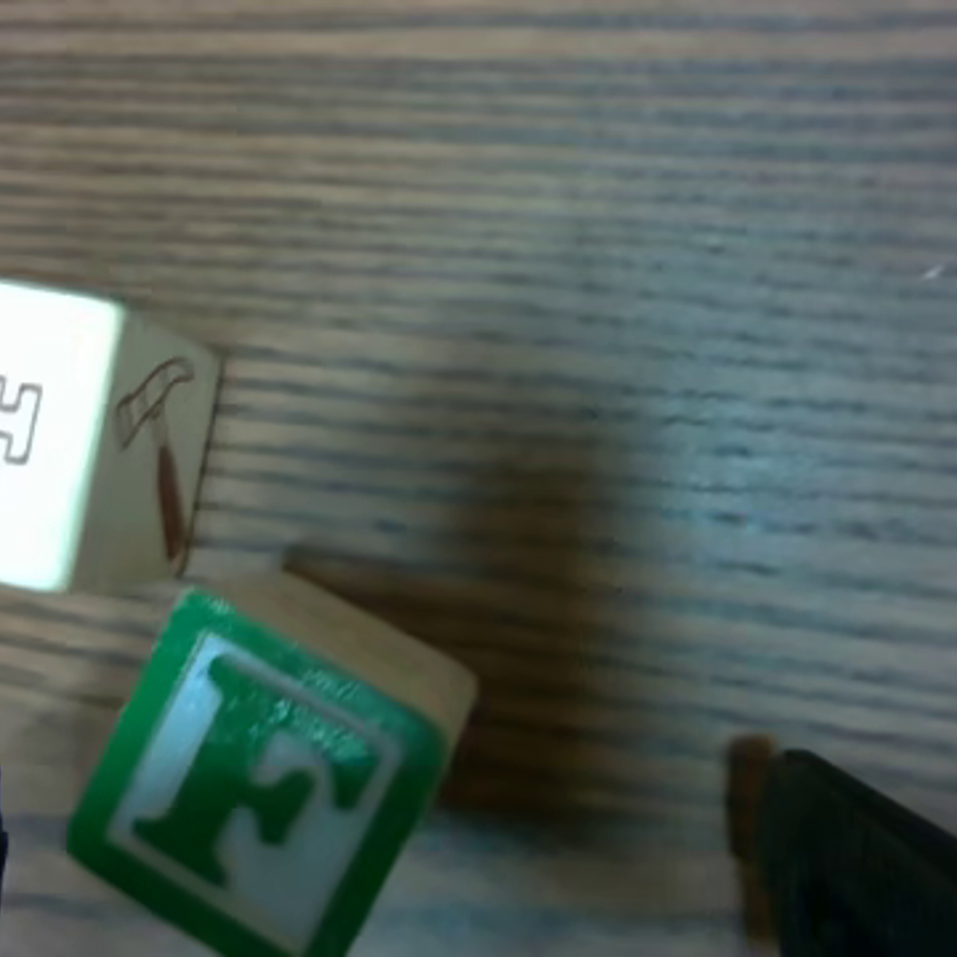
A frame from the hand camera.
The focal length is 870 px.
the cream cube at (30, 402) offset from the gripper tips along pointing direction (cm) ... 1.1
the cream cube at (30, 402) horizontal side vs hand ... left
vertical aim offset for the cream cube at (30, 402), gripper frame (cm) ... up by 4.1
